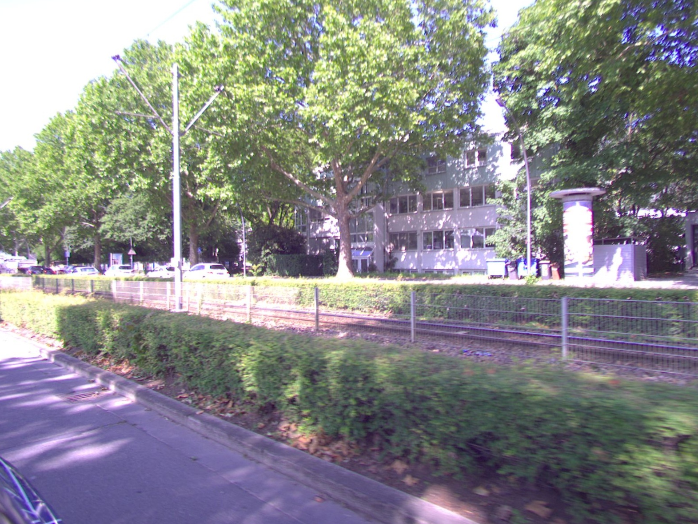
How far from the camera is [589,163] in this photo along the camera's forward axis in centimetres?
2158

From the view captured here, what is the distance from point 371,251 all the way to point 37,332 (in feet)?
106

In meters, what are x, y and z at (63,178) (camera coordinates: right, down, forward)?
(-36.92, -10.53, 59.18)

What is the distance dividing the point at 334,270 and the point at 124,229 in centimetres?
3298

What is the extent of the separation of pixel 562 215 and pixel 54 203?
58061 millimetres

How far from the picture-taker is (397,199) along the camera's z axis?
1619 inches

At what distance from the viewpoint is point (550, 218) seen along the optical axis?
866 inches

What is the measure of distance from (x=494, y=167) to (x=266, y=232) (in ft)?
68.0

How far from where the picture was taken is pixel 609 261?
21736 millimetres

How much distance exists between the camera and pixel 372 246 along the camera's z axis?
136 ft

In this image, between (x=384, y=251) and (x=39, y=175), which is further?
(x=39, y=175)

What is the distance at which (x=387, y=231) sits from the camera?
41.7 meters

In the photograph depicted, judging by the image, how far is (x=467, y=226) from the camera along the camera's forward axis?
36.1 m

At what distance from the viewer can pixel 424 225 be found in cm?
3874

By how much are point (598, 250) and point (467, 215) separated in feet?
47.4

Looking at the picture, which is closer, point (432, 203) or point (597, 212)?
point (597, 212)

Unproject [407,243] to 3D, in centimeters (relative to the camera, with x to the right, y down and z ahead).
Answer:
(577, -172, 4323)

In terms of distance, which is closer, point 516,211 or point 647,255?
point 647,255

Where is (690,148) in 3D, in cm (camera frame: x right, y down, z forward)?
(2039, -654, 2547)

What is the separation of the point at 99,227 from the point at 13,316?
163 ft

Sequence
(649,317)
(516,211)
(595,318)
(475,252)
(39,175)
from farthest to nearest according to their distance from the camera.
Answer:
(39,175)
(475,252)
(516,211)
(595,318)
(649,317)

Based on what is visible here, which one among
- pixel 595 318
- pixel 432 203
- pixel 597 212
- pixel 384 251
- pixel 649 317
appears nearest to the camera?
pixel 649 317

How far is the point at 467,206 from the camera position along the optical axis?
35809 mm
